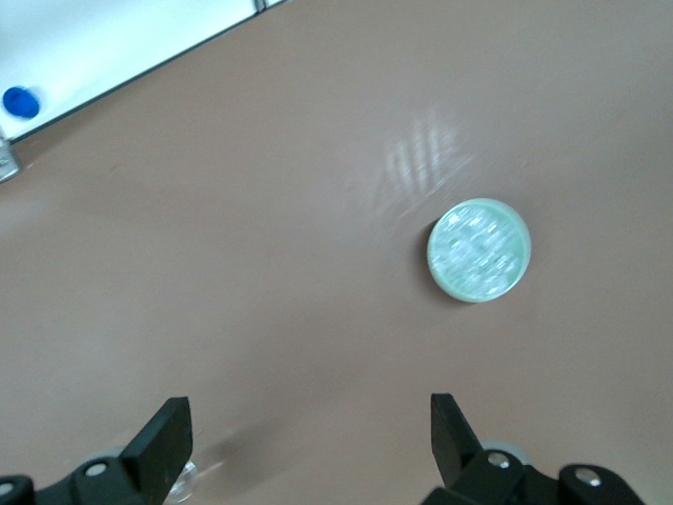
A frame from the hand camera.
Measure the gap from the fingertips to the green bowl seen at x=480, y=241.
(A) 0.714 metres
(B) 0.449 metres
(B)

